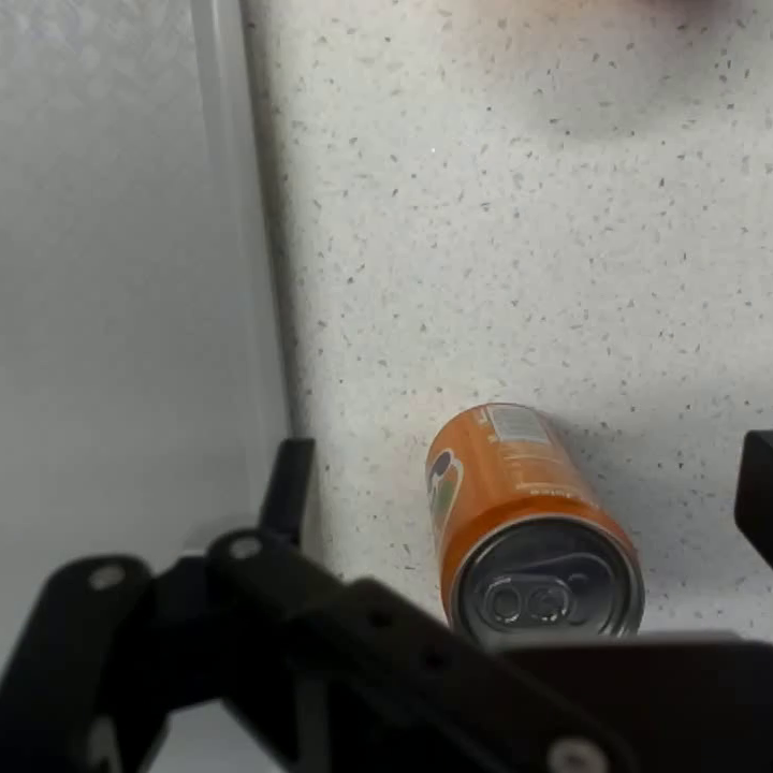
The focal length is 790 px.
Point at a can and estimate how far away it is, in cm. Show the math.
Location: (504, 471)
Edges: (434, 535), (607, 512)
Size in pixels = sqrt((607 - 434)^2 + (535 - 512)^2) = 175 px
Physical size: about 5.0 cm
Distance from the camera = focal length * physical size / size in pixels = 790 * 5.0 / 175 = 22.6 cm
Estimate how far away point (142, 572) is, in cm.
11.1
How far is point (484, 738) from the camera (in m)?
0.073
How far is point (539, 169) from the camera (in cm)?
28.6
